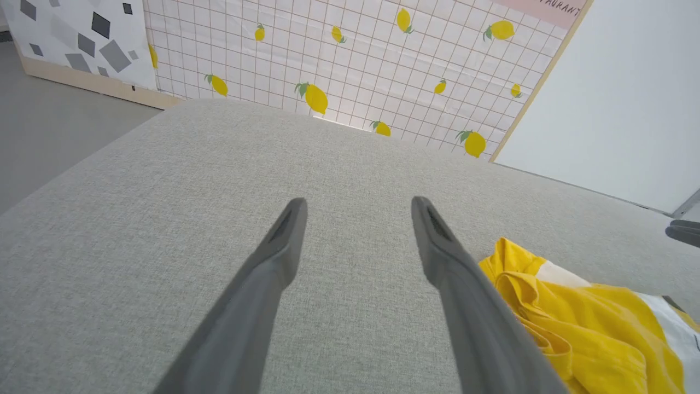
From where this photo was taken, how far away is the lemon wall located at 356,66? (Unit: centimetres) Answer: Around 83.6 cm
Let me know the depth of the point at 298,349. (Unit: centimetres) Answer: Around 16.6 cm
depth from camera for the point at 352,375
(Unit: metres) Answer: Around 0.162 m
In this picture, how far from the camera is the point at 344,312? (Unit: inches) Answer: Around 7.4 in
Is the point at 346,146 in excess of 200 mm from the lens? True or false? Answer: True
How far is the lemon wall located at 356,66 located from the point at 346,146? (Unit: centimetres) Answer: Around 56.1 cm
